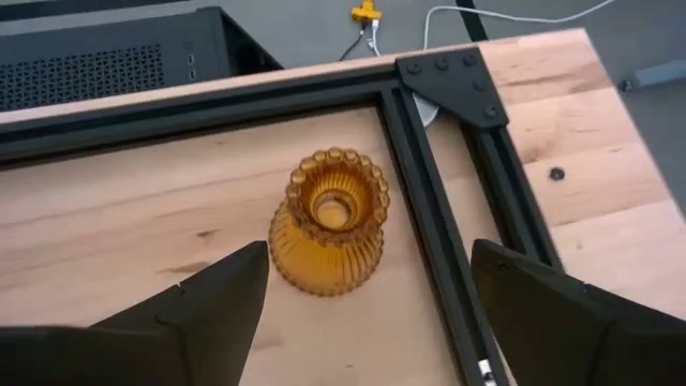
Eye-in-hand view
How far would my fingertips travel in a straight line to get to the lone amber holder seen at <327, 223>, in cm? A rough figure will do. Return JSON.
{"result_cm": 3}
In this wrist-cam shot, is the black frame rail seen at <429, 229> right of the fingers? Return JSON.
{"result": true}
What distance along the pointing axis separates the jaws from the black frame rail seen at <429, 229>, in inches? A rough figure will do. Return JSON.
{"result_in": 3}
